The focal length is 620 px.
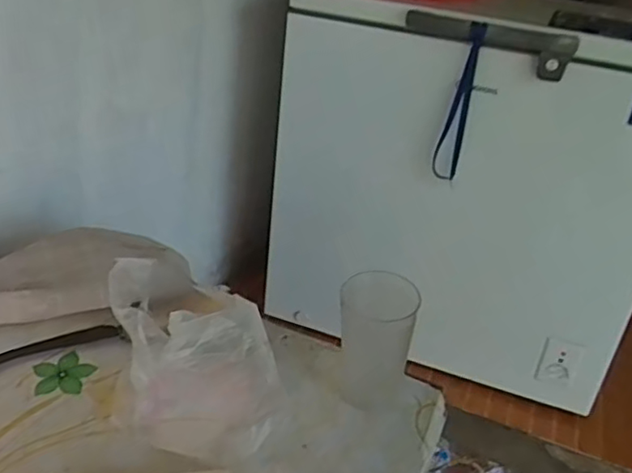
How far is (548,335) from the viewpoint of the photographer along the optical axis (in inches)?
52.76

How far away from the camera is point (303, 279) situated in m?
1.52

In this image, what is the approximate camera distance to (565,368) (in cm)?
135.6

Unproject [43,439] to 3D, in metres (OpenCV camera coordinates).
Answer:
(-0.251, 0.187, 0.568)

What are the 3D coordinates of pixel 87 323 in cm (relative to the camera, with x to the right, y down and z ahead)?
(-25.9, 9.9, 70.0)

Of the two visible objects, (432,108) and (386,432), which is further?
(432,108)

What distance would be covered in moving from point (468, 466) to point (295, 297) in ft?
1.83

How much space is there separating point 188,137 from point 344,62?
1.195 ft

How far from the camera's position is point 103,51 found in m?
1.03

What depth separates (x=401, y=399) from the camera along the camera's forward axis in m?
0.65

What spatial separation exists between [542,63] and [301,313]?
0.81 metres

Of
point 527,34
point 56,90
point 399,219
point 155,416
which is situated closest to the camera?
point 155,416

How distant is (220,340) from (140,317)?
0.316 feet

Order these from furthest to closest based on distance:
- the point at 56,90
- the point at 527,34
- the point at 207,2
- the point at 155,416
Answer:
the point at 207,2 > the point at 527,34 > the point at 56,90 > the point at 155,416

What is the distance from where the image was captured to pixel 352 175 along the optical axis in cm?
135.1

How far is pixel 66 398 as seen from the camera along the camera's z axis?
2.013 ft

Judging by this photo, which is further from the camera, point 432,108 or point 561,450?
point 561,450

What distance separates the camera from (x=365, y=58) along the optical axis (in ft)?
3.95

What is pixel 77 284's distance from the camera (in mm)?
700

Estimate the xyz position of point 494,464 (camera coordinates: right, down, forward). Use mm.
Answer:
(392, 500, 1350)

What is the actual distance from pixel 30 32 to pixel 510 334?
1117mm

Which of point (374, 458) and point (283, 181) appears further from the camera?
point (283, 181)

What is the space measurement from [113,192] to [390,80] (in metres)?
0.57
